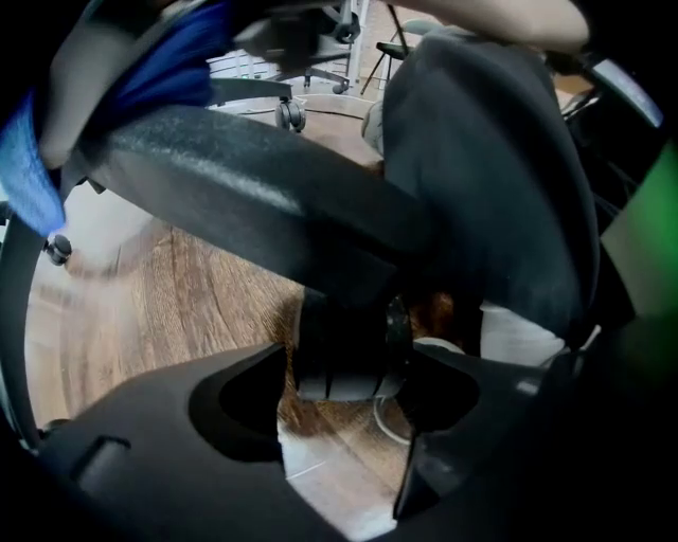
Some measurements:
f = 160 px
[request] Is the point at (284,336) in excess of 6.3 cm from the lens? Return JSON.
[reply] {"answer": true}
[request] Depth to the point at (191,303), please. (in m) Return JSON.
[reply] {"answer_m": 0.107}
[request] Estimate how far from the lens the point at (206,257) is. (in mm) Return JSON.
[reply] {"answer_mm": 126}
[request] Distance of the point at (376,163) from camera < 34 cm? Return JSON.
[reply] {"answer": true}
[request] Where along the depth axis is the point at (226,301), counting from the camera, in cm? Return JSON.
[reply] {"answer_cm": 11.3}
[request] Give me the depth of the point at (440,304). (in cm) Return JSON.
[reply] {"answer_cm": 13.7}
